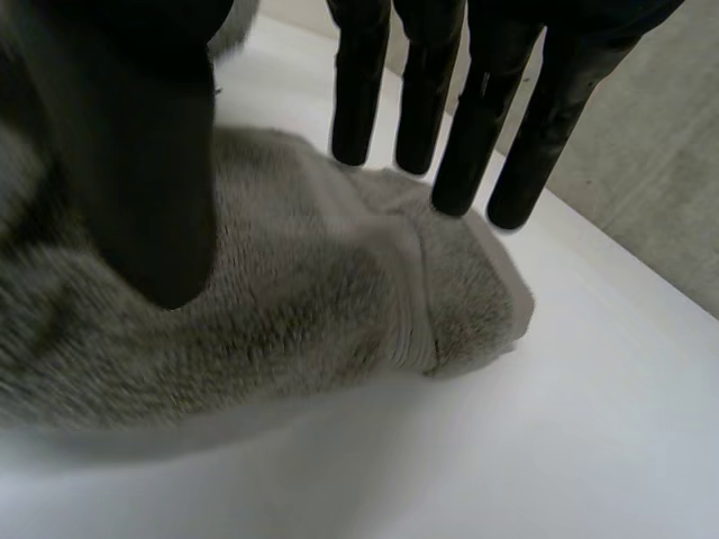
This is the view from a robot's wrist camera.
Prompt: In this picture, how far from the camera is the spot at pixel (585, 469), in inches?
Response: around 8.2 inches

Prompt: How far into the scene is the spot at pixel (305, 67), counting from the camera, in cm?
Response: around 54.8 centimeters

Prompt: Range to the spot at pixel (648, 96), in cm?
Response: around 51.0 centimeters

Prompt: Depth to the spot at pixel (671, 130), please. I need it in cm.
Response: around 49.7 centimeters

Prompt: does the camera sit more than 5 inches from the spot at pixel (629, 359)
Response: yes

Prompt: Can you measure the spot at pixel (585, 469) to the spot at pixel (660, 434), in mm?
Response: around 88 millimeters

